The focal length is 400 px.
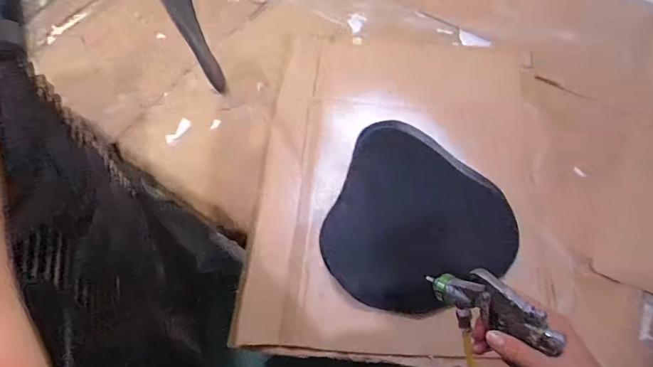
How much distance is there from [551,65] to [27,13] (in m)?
1.466

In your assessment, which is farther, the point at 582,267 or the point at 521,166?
the point at 521,166

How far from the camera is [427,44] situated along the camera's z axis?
3.471 ft

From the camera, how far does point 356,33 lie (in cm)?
104.2

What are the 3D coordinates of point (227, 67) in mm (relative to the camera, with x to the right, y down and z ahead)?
(-240, -282, 969)

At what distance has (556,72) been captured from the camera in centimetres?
117.8

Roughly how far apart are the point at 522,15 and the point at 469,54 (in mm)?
354

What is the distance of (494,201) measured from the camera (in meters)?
0.750

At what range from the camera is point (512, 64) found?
0.935 meters

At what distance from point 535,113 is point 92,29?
43.37 inches

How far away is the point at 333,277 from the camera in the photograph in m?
0.717

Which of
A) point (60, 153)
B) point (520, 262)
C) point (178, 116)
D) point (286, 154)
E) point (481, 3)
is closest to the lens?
point (60, 153)

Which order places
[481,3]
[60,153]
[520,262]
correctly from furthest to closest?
[481,3], [520,262], [60,153]

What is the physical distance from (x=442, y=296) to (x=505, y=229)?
1.168ft

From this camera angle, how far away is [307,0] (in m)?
1.080

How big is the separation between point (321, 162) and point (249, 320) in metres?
0.337

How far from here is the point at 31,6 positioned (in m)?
1.045

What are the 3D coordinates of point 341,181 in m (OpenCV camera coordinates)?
(0.031, -0.004, 0.806)

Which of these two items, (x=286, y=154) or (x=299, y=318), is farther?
(x=286, y=154)

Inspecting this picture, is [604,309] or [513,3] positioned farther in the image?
[513,3]

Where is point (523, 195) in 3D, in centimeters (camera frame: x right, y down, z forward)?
(45.5, 2.7, 91.8)

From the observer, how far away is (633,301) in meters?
0.697

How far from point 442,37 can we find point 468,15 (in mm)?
216
